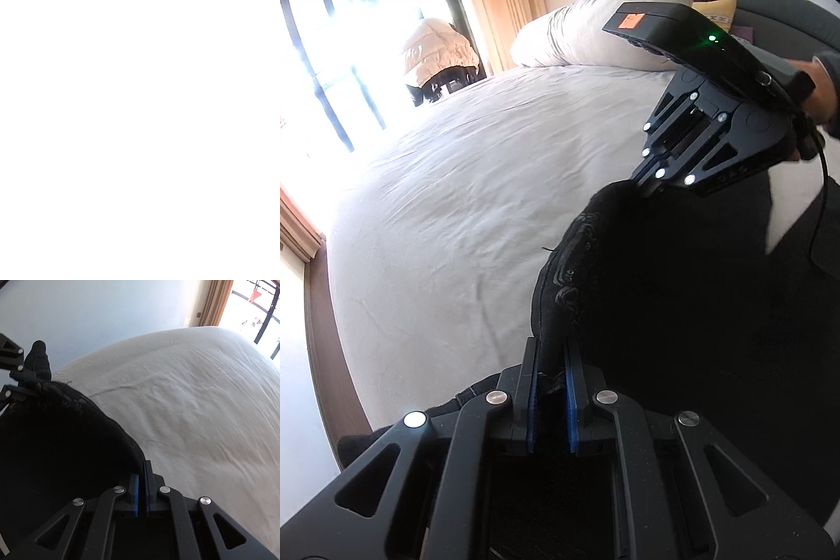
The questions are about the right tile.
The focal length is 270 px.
> If I'm looking through this camera, how far away is the point at (465,322)? Reply in plain English.
The z-distance from the camera to the point at (465,322) is 24.2 cm.
> Which of these two is further from the camera: the point at (454,350), the bed sheet at (450,206)? Reply in plain English.
Between the point at (454,350) and the bed sheet at (450,206), the one lying at greater depth is the bed sheet at (450,206).
> What distance separates the point at (365,171) from the camera? Reply in plain English.
In camera coordinates, the point at (365,171) has a depth of 55.4 cm.
> So how far is the point at (525,111) from the bed sheet at (450,206)? Reply in plain English.
The estimated distance from the bed sheet at (450,206) to the point at (525,111) is 36.1 cm.
> Can you tell how far the point at (499,352) is from the camera? Reply in plain English.
From where the picture was taken, the point at (499,352) is about 22.0 cm away.
> Where along the depth axis is the point at (450,424), counting from the camera? Reply in plain English.
Looking through the camera, the point at (450,424) is about 6.5 cm away.
